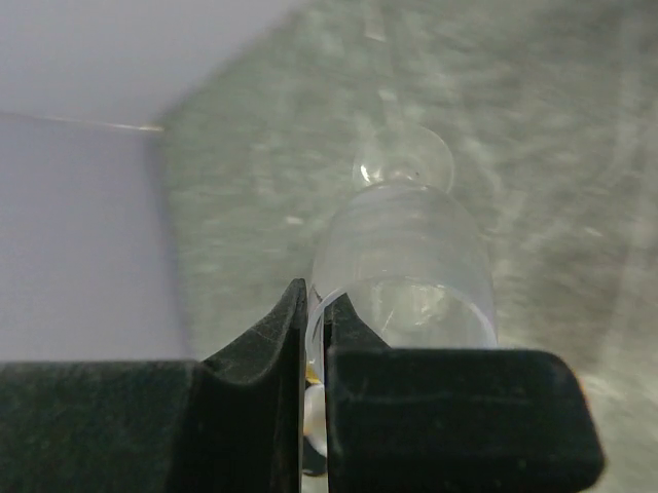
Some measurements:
**how far between the spot at <498, 28> and the spot at <155, 251>
[1] 92.6 inches [2] 49.6 inches [3] 26.6 inches**
3

**i need the depth for the spot at <155, 251>
[1] 17.1 inches [2] 54.4 inches [3] 9.6 inches [4] 30.5 inches**
4

**From the camera, how far is the spot at <498, 28>?
[1] 14.9 inches [2] 26.2 inches**
1

**Quick one: depth of the spot at <50, 333>?
[1] 38.3 inches [2] 15.7 inches [3] 59.8 inches [4] 24.5 inches**
4

**Checking: how far is the spot at <13, 339> from my camera right now?
[1] 23.1 inches [2] 34.9 inches [3] 15.3 inches [4] 10.2 inches**
1

**Let me know whether the spot at <365, 143> is farther from the camera than 8 inches.
[1] Yes [2] No**
1

**distance camera the spot at <113, 100>
[1] 78.9 inches [2] 136.3 inches [3] 26.5 inches [4] 45.7 inches**
3

